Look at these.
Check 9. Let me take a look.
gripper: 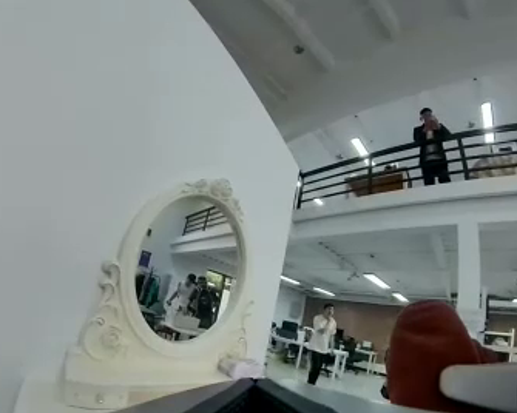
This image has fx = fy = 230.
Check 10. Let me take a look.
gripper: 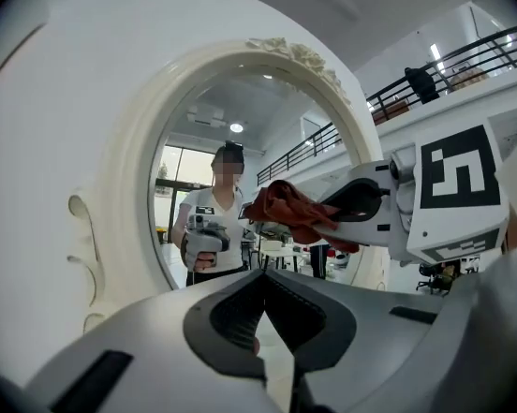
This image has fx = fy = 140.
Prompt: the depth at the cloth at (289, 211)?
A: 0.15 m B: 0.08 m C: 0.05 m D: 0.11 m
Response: A

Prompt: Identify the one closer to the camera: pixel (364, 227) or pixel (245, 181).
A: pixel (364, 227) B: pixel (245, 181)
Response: A

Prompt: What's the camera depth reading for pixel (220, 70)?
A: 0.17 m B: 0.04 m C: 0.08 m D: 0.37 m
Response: A

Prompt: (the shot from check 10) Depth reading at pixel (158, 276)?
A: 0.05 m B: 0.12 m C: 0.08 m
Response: B

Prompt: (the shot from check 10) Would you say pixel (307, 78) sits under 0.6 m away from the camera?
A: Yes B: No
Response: A

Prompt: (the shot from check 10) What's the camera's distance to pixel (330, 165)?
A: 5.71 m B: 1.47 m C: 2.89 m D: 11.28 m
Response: C

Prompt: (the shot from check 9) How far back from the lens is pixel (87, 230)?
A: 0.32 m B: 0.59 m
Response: B

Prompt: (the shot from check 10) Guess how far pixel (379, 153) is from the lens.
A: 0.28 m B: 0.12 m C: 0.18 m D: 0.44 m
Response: D

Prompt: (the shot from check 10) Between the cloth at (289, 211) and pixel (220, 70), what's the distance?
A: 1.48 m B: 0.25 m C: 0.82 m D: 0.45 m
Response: B

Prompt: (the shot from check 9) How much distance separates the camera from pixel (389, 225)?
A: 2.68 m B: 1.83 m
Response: A

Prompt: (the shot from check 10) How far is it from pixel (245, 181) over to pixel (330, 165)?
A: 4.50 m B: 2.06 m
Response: A

